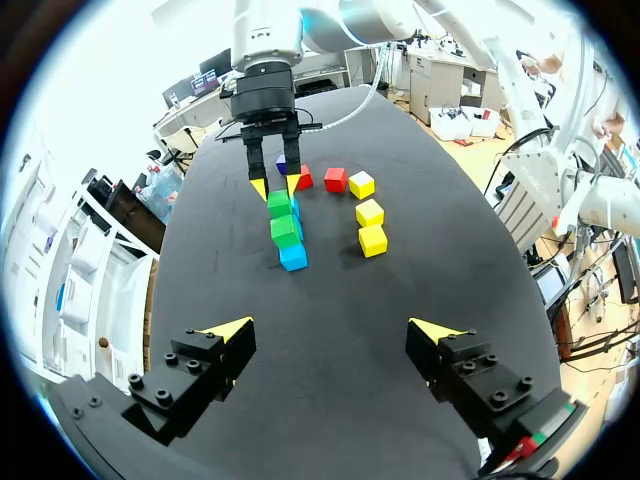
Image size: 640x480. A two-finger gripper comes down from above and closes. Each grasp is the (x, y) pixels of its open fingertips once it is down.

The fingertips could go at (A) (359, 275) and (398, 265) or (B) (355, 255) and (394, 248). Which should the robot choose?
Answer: B

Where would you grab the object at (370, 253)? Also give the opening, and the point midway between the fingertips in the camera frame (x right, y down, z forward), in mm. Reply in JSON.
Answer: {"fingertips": [[354, 250], [390, 239]], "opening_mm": 53, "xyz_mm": [60, 0, 288]}

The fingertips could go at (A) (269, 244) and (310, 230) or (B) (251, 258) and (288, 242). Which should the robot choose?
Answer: A

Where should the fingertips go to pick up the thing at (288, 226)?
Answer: [[272, 249], [308, 239]]

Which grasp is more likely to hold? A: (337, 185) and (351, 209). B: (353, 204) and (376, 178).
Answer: B

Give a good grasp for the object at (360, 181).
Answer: [[346, 196], [378, 185]]

